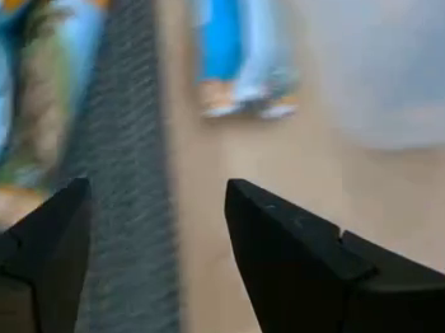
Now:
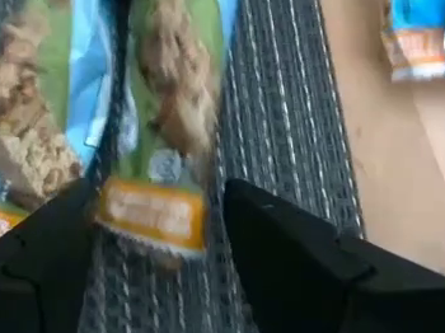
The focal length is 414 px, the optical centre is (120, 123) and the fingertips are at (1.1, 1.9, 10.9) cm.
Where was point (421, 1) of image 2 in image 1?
[221, 60]
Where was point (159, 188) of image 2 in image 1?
[24, 190]
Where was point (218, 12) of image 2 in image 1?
[74, 65]
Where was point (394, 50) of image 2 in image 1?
[203, 94]
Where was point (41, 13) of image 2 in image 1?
out of view
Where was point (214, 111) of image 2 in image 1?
[65, 136]
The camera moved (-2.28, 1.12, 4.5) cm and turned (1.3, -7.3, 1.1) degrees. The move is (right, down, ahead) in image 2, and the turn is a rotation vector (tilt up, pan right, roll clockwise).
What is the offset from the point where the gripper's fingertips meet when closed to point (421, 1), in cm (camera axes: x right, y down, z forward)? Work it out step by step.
In image 1: (221, 60)
Lens distortion: small
With the camera's turn undone = (221, 60) rotated by (-1.3, 7.3, -1.1) degrees = (277, 65)
Parallax in x = 277 − 421 = -144 px
Pixels from centre = 277 − 120 = 157 px
Depth = (focal length × move right − pixels from centre × move ahead) / parallax = (414 × (-2.28) − 157 × 4.5) / (-144) = (-943.92 − 706.5) / (-144) = -1650.42 / (-144) = 11.5 cm
Right of the camera = (x − centre x) × depth / focal length = (421 − 120) × 11.5 / 414 = 8.4 cm
Down from the camera = (y − centre y) × depth / focal length = (1 − 123) × 11.5 / 414 = -3.4 cm
Offset = (right, down, depth) − fingertips = (8.4, -3.4, 11.5) − (1.1, 1.9, 10.9) = (7.3, -5.3, 0.6) cm
Would closing now pinch that exact spot? no
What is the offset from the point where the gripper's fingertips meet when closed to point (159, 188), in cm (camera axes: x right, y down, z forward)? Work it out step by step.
In image 1: (24, 190)
Lens distortion: small
With the camera's turn undone = (24, 190) rotated by (-1.3, 7.3, -1.1) degrees = (79, 199)
Parallax in x = 79 − 159 = -80 px
Pixels from centre = 79 − 120 = -41 px
Depth = (focal length × move right − pixels from centre × move ahead) / parallax = (414 × (-2.28) − (-41) × 4.5) / (-80) = (-943.92 − (-184.5)) / (-80) = -759.42 / (-80) = 9.5 cm
Right of the camera = (x − centre x) × depth / focal length = (159 − 120) × 9.5 / 414 = 0.9 cm
Down from the camera = (y − centre y) × depth / focal length = (188 − 123) × 9.5 / 414 = 1.5 cm
Offset = (right, down, depth) − fingertips = (0.9, 1.5, 9.5) − (1.1, 1.9, 10.9) = (-0.2, -0.4, -1.4) cm
Would closing now pinch that exact spot? yes
